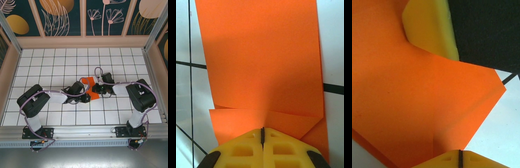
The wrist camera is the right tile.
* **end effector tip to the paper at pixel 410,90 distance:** 0.048 metres.
